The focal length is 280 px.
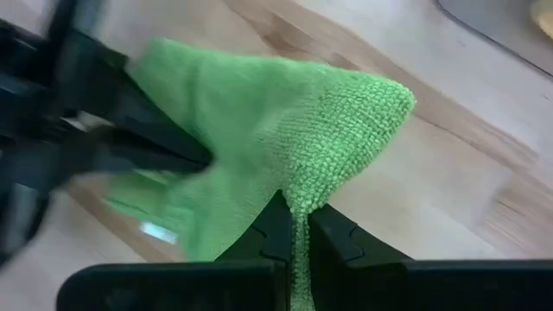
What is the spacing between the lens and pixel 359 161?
96mm

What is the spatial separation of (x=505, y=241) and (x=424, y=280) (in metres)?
0.162

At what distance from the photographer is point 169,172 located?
16.3cm

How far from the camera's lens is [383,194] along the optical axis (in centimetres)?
16.2

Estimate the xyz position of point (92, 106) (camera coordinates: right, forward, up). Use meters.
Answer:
(-0.082, 0.126, 0.022)

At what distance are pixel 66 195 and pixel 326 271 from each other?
19.5 centimetres

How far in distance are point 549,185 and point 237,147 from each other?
170 mm

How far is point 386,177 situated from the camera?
162 mm

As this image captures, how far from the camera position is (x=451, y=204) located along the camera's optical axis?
0.157 metres

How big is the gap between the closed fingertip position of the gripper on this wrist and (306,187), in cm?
2.0

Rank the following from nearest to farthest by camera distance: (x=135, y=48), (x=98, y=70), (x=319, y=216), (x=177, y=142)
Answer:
1. (x=319, y=216)
2. (x=98, y=70)
3. (x=177, y=142)
4. (x=135, y=48)

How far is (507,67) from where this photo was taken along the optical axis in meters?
0.156

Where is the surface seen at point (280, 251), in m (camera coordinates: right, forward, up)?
(0.001, 0.062, -0.021)

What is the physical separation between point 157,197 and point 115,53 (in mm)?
82

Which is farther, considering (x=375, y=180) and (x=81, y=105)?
(x=375, y=180)

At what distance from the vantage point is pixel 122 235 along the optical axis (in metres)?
0.182

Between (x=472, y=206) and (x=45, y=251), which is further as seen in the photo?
(x=45, y=251)

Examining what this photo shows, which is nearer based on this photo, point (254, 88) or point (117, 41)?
point (254, 88)

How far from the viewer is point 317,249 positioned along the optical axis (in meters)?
0.076

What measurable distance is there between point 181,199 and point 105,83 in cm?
7.2

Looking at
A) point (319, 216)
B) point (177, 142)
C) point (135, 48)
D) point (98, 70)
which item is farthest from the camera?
point (135, 48)

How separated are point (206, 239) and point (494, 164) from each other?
164mm

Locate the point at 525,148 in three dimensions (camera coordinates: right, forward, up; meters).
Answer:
(0.138, 0.153, 0.004)

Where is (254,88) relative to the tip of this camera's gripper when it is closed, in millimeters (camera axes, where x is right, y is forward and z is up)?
(-21, 35, 53)

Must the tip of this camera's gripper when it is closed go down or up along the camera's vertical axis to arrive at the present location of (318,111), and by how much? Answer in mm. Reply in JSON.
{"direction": "up", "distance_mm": 34}

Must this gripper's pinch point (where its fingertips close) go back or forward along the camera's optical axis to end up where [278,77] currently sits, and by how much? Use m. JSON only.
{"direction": "forward", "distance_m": 0.023}

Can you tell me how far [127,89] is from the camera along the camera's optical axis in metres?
0.134
